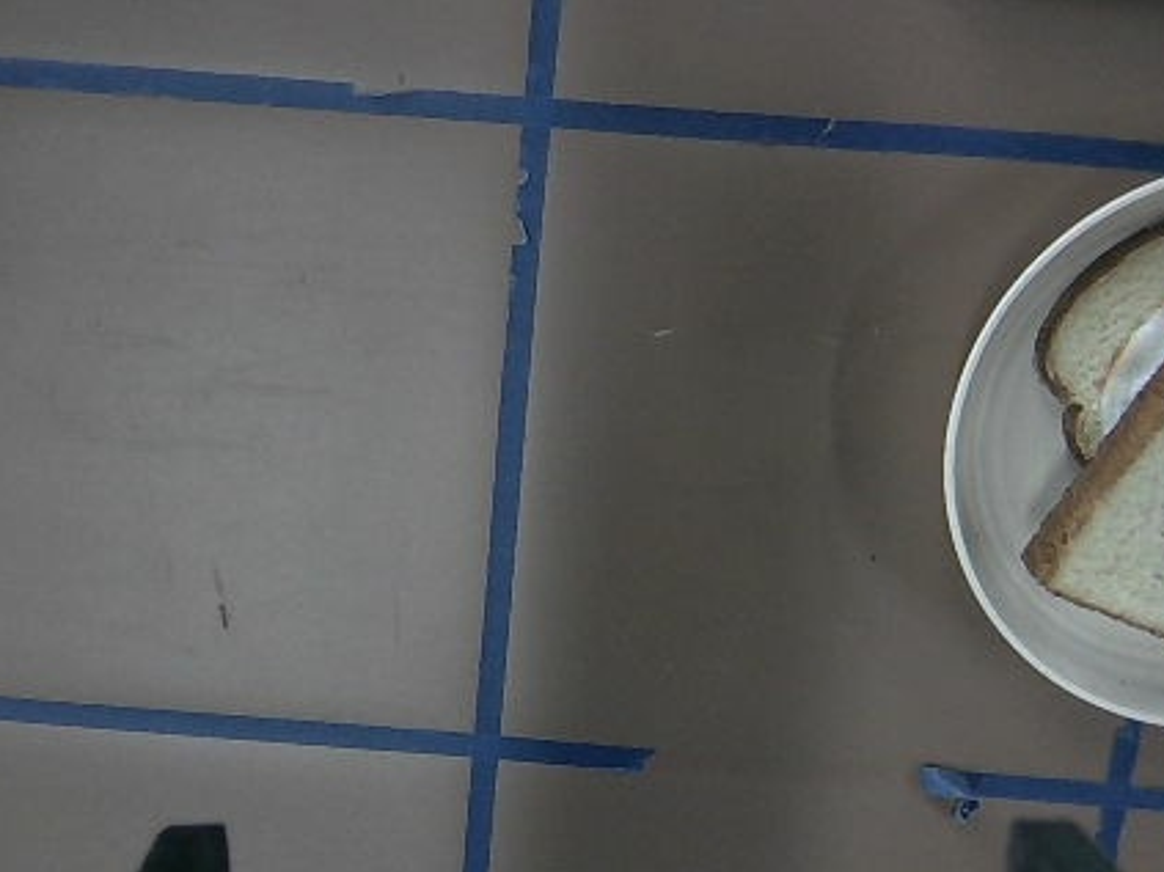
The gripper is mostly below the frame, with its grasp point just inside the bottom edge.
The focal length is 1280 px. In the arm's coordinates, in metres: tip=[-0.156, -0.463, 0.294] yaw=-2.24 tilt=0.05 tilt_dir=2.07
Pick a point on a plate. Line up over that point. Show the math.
Plate: at (1005, 469)
Spot straight below the gripper: (564, 422)
Gap right in the image ≈ 0.158 m
Gap up in the image ≈ -0.018 m
Image right, in the arm's axes = (cos(yaw), sin(yaw)) = (cos(-2.24), sin(-2.24)) = (-0.620, -0.784)
Image up, in the arm's axes = (-sin(yaw), cos(yaw)) = (0.784, -0.620)
Move = gap right × image right + gap up × image up = 0.158 × (-0.620, -0.784) + (-0.018) × (0.784, -0.620) = (-0.112, -0.113) m
New position = tip + move = (-0.156, -0.463) + (-0.112, -0.113) = (-0.268, -0.576) m
Length of the move = √((-0.112)² + (-0.113)²) = 0.159 m
Lined up before the move (within 0.02 m)? 0.159 ≥ 0.02, so no
